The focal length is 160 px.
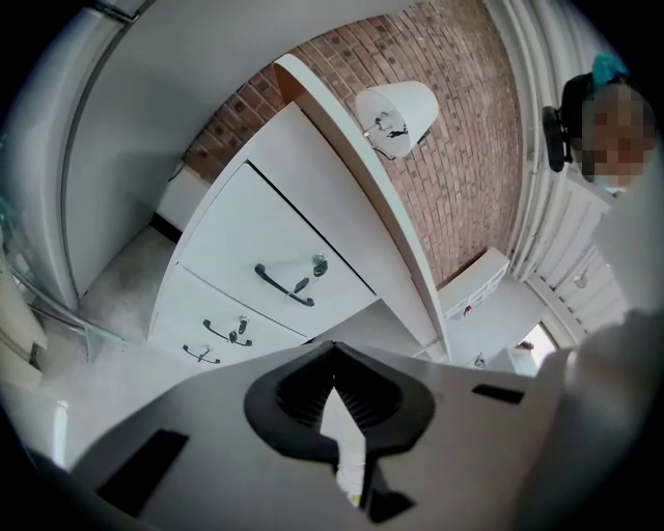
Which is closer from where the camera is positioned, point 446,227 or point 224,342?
point 224,342

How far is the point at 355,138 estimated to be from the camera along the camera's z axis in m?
0.105

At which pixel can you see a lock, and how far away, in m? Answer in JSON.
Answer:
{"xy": [320, 266], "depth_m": 0.209}

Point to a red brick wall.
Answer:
(467, 135)

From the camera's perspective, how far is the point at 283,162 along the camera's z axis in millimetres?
154

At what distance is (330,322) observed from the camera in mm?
329

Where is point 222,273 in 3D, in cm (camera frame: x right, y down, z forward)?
(-16.8, 1.4, 21.1)

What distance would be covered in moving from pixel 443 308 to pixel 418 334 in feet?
4.237

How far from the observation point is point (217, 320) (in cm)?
26.6

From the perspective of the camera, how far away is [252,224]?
0.183 meters

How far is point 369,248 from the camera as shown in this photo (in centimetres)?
23.9

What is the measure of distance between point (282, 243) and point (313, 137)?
0.135 m

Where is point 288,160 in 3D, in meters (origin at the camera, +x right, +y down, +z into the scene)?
(-0.049, -0.117, 0.154)

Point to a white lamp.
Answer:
(396, 112)

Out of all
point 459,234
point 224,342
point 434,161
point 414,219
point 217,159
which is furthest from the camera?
point 459,234

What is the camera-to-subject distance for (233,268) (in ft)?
0.690

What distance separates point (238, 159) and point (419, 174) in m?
0.957

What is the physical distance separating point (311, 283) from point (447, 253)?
1536 millimetres

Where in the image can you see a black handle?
(283, 287)

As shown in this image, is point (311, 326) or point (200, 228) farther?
point (311, 326)

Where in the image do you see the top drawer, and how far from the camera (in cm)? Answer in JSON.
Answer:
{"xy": [265, 244], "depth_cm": 20.1}

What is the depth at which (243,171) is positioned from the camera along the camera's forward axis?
0.148 metres
